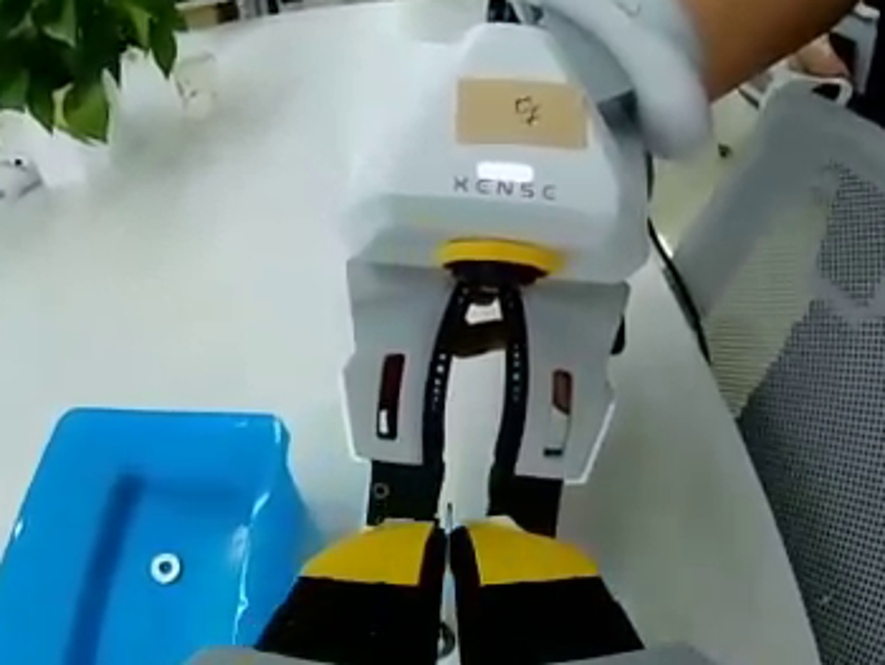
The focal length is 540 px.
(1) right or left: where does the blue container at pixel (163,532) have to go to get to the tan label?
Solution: Right.
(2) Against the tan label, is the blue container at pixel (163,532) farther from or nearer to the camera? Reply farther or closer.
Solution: Farther.
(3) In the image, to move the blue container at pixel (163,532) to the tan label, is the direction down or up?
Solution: Up.
